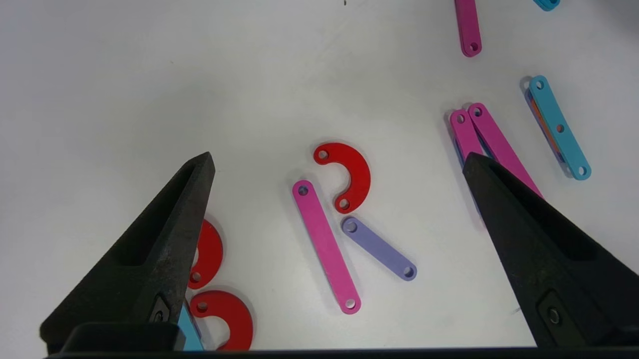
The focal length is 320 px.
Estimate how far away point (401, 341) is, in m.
0.311
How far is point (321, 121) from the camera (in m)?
0.311
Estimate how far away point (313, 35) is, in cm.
31.5
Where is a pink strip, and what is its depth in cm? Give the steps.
Pixel: (336, 269)
Edge pixels: (298, 181), (354, 313)
Apparent size = √((354 - 298)² + (313 - 181)²) = 143 px
Actual size ≈ 13.2 cm
Depth = focal length × actual size / apparent size = 320 × 13.2 / 143 = 29.5 cm
